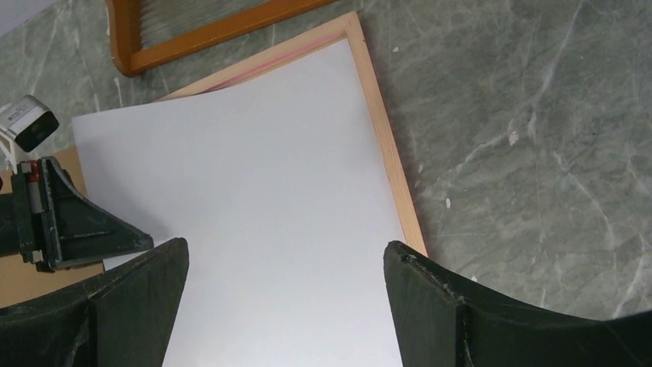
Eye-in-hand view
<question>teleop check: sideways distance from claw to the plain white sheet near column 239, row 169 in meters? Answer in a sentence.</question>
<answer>It comes to 0.061 meters left.</answer>
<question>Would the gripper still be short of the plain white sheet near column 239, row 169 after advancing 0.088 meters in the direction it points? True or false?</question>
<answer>true</answer>
